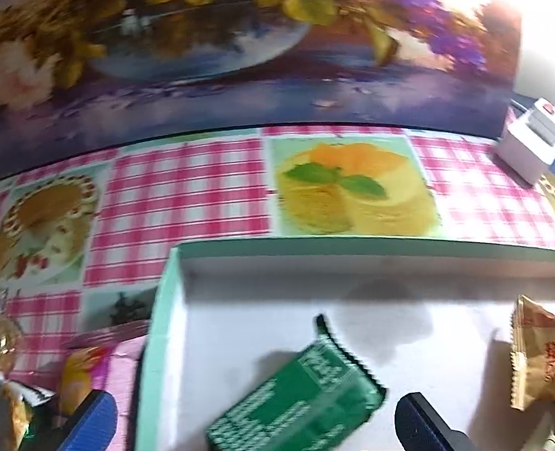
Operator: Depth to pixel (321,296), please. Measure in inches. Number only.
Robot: 7.0
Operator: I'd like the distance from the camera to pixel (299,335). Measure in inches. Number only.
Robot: 6.5
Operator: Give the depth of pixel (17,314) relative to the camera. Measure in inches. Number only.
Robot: 6.9
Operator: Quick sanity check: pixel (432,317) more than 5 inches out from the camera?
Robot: yes
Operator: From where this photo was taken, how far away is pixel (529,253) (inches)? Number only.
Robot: 6.6
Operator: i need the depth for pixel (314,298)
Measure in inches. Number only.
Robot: 7.0
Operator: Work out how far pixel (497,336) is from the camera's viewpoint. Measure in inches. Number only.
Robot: 6.3
